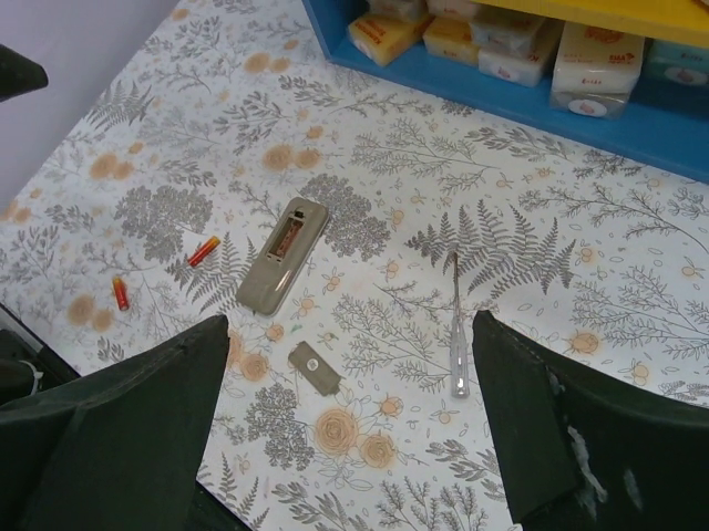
> How far does the screwdriver sit from the gripper fingertips?
roughly 26.3 centimeters
